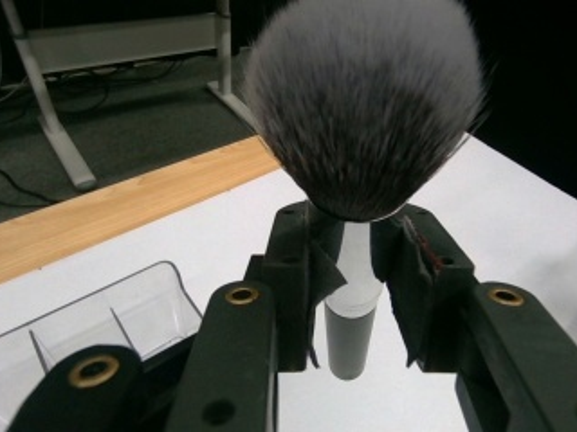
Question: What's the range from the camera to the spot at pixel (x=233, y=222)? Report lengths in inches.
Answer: 17.1 in

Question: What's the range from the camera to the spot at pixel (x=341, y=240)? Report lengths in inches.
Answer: 3.6 in

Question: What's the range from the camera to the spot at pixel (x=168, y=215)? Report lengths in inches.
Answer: 17.0 in

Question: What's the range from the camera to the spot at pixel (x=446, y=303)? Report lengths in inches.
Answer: 2.9 in

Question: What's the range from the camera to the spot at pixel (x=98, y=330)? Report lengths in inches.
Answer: 10.3 in

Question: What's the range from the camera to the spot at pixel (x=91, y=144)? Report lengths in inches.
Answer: 61.8 in

